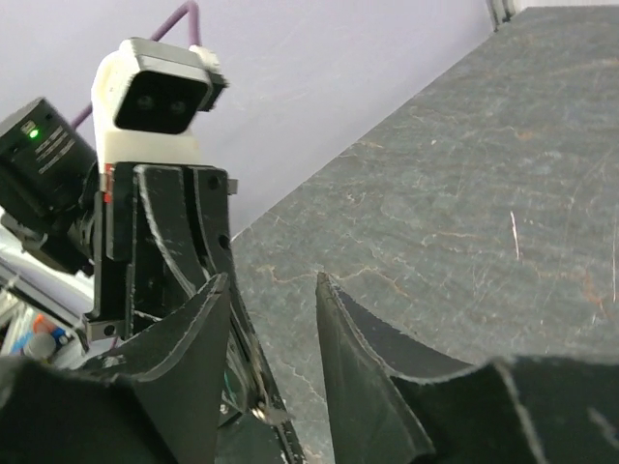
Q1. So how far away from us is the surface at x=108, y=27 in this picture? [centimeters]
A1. 59.4cm

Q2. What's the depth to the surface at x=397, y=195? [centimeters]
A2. 60.4cm

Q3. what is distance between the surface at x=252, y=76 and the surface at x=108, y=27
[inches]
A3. 9.2in

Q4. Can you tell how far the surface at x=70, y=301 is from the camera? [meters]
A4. 0.727m

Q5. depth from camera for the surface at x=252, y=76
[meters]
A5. 0.711m

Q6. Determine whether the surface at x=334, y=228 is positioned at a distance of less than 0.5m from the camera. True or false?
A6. false

